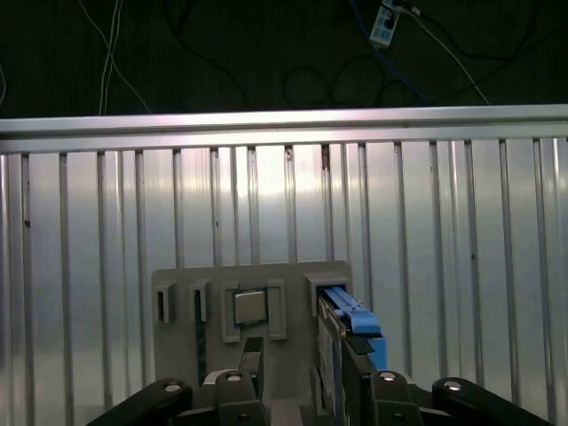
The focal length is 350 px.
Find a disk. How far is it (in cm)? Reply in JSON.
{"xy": [351, 314], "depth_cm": 22.9}
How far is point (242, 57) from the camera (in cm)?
121.2
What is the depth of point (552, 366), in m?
0.387
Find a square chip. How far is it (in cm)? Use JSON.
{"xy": [250, 307], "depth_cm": 35.8}
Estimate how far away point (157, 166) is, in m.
0.377
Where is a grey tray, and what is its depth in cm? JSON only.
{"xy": [267, 271], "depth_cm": 36.8}
